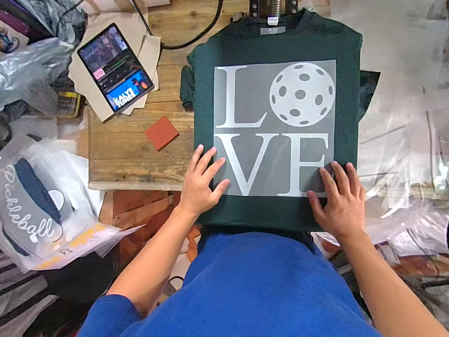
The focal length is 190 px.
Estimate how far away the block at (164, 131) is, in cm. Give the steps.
Edges: (149, 141), (172, 124)
Real size ≈ 9.2 cm
Size in the image = √((172 − 149)² + (141 − 124)²) = 29 px
Distance from the camera = focal length × real size ÷ size in the image = 190 × 9.2 ÷ 29 = 60.3 cm
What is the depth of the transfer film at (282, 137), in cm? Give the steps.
Edges: (274, 63), (274, 196)
Real size ≈ 32.0 cm
Size in the image = 196 − 63 = 133 px
Distance from the camera = focal length × real size ÷ size in the image = 190 × 32.0 ÷ 133 = 45.7 cm
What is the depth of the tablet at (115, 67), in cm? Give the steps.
Edges: (94, 36), (134, 102)
Real size ≈ 24.9 cm
Size in the image = √((134 − 94)² + (102 − 36)²) = 77 px
Distance from the camera = focal length × real size ÷ size in the image = 190 × 24.9 ÷ 77 = 61.4 cm
